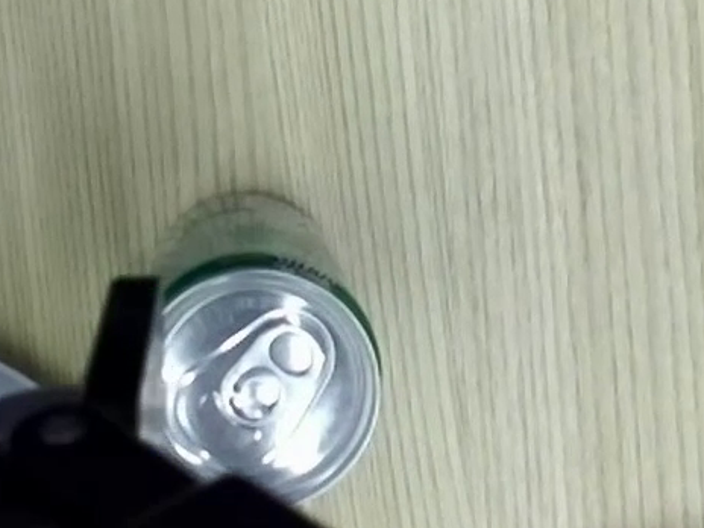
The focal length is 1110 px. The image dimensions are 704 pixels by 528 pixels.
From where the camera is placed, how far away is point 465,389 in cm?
35.9

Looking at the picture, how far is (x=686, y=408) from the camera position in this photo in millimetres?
369

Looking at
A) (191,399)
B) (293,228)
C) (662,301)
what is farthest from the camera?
(662,301)

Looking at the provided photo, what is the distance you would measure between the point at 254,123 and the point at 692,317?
15.1cm

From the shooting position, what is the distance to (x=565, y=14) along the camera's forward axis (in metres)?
0.336

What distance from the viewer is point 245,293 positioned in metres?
0.233

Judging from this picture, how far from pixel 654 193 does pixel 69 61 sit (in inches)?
7.20

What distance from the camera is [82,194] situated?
1.082ft

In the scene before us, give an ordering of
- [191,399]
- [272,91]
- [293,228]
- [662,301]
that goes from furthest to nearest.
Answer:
[662,301] > [272,91] > [293,228] > [191,399]

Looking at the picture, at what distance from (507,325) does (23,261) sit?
0.496 feet

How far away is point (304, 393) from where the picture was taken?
9.46 inches

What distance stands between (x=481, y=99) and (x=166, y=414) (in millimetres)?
153

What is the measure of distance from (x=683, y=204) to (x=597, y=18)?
0.064m

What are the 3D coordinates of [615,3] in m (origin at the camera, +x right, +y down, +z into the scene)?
(0.078, -0.078, 0.337)

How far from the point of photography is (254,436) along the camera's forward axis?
9.45 inches

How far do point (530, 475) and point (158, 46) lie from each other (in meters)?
0.180

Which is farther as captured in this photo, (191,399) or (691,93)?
(691,93)

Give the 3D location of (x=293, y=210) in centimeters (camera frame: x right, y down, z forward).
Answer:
(-1.8, -1.6, 33.1)

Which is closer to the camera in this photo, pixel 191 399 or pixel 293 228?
pixel 191 399

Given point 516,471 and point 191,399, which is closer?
point 191,399

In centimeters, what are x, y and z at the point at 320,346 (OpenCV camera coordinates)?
(-0.7, 1.7, 23.9)

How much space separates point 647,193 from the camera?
13.85 inches

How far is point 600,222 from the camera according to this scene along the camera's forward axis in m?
0.352
